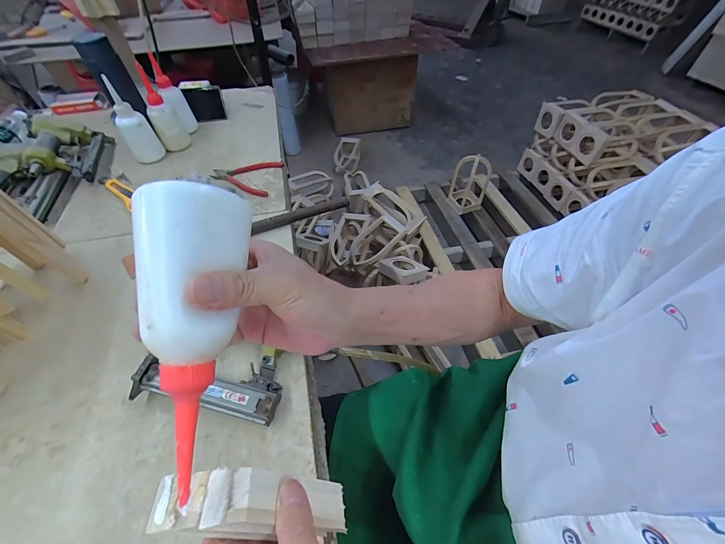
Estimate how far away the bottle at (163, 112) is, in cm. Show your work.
Edge pixels: (136, 61), (183, 150)
Physical size across the line of sight ~ 22.5 cm
Apparent size = sqrt((183 - 136)**2 + (150 - 61)**2) = 101 px
Focal length ~ 310 px
Distance = focal length * physical size / apparent size = 310 * 22.5 / 101 = 69.1 cm
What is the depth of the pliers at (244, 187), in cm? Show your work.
Edge pixels: (210, 176), (284, 165)
Physical size across the line of sight ~ 16.1 cm
Apparent size = sqrt((284 - 210)**2 + (176 - 165)**2) = 75 px
Distance = focal length * physical size / apparent size = 310 * 16.1 / 75 = 66.5 cm
